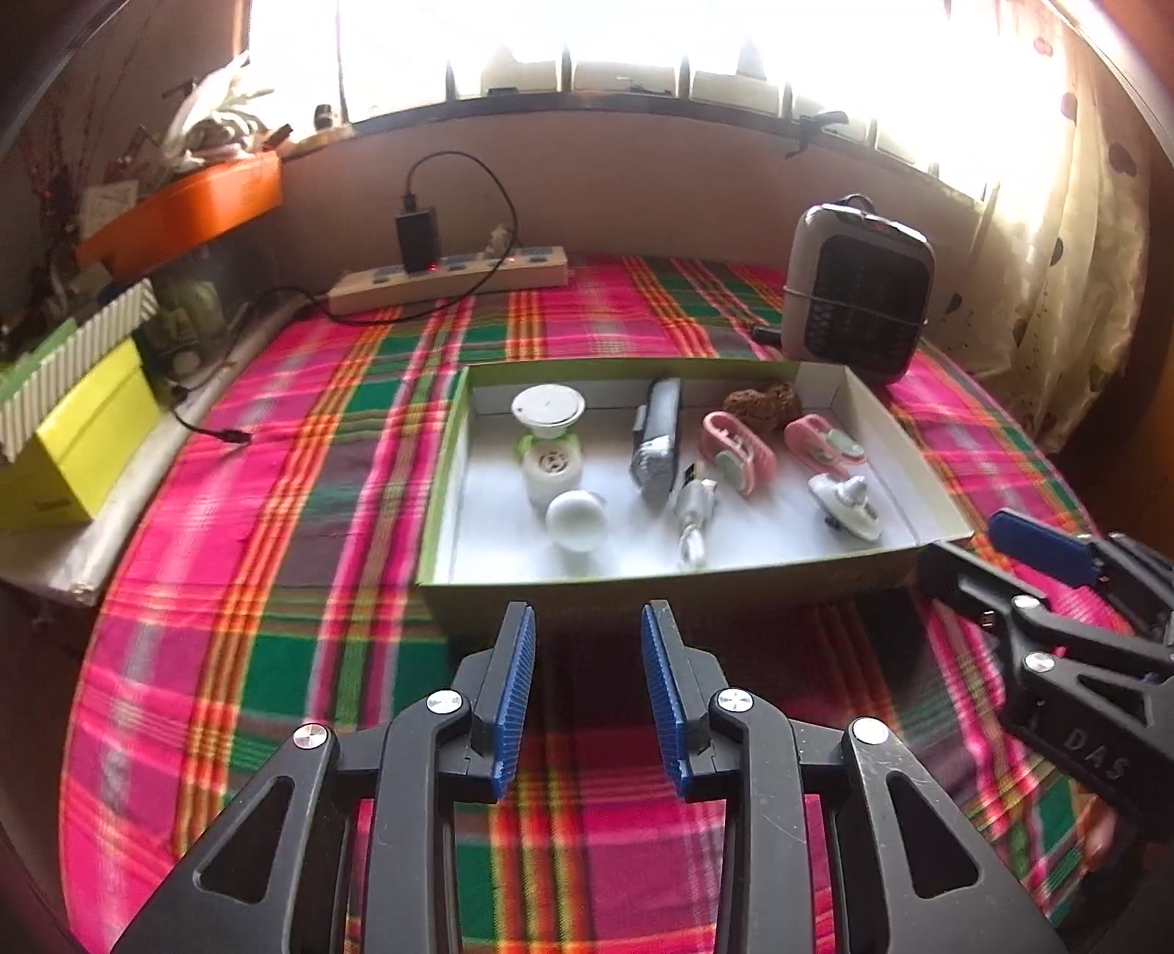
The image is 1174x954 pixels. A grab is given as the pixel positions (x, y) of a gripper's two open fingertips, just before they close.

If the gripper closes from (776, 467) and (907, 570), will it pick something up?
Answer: No

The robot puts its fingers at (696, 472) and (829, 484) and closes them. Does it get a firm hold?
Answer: No

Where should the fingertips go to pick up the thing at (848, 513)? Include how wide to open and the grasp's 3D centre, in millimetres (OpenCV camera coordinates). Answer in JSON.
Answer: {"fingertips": [[769, 511], [897, 531]], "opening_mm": 75, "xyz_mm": [124, 11, 199]}

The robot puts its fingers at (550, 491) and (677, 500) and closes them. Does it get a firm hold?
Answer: No

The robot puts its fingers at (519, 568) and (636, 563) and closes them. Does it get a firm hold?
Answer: No

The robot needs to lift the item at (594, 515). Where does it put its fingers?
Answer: [[522, 539], [632, 537]]

